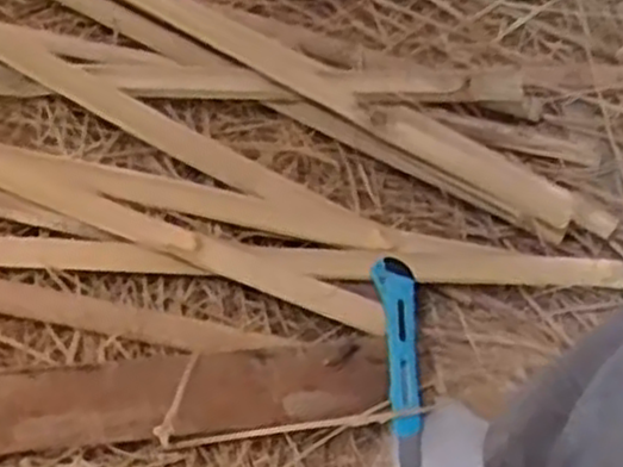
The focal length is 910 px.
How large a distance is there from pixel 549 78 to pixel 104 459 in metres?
0.557

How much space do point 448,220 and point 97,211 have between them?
12.51 inches

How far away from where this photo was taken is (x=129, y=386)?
2.266 feet

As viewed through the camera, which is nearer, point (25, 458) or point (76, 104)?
point (25, 458)

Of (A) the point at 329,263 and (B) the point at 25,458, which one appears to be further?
(A) the point at 329,263

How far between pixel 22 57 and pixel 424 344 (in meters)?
0.445

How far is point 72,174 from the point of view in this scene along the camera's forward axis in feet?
2.610

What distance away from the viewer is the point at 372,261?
751mm

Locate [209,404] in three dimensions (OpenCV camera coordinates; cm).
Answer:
(-7.9, 13.0, 69.0)

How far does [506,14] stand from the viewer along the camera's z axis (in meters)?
0.961

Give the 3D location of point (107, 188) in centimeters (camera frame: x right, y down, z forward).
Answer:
(-18.1, -4.0, 79.6)

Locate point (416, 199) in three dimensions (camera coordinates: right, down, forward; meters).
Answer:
(0.096, -0.031, 0.849)

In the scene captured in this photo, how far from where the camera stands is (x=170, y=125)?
32.31 inches

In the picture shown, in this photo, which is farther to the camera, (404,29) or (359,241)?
(404,29)

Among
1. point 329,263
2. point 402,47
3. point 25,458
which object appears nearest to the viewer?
point 25,458

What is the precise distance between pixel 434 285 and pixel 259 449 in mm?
217

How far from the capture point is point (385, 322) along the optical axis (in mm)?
736

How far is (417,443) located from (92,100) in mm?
415

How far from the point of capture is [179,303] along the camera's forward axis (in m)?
0.775

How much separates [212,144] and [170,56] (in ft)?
0.350

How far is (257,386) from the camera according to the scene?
714 mm

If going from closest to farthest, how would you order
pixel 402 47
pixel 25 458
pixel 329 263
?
pixel 25 458 → pixel 329 263 → pixel 402 47

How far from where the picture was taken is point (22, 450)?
66.9 centimetres
